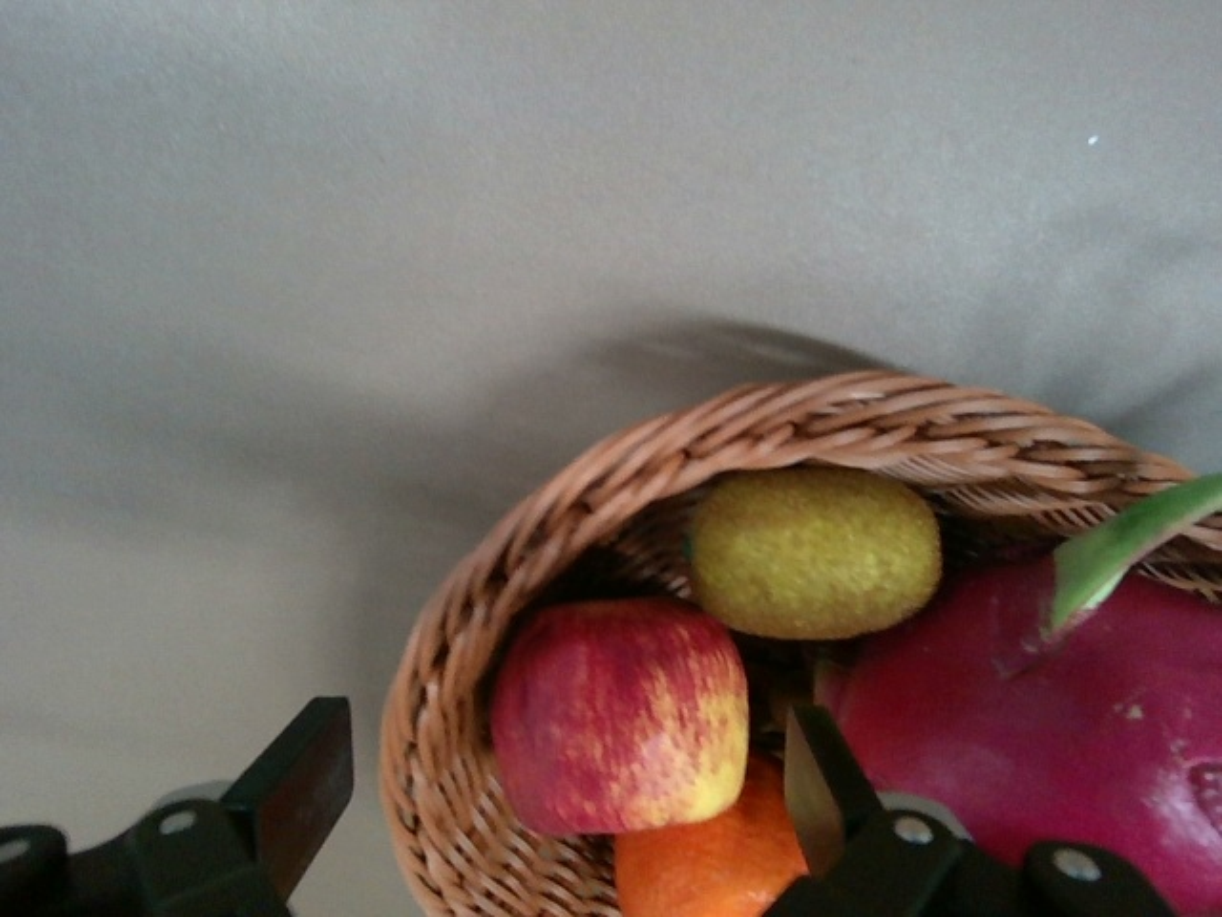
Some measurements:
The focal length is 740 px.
**If the apple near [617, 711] were pulled directly toward the fuzzy yellow-green fruit near [812, 553], would it move to the right or left in the image?
[A] right
[B] left**
A

**In this photo, which way should my eyes move to go from the fuzzy yellow-green fruit near [812, 553] to the apple, left or right?
[A] left
[B] right**
A

**Would a line sliding down from the top of the photo reach the apple before the fuzzy yellow-green fruit near [812, 553]?
[A] no
[B] yes**
A

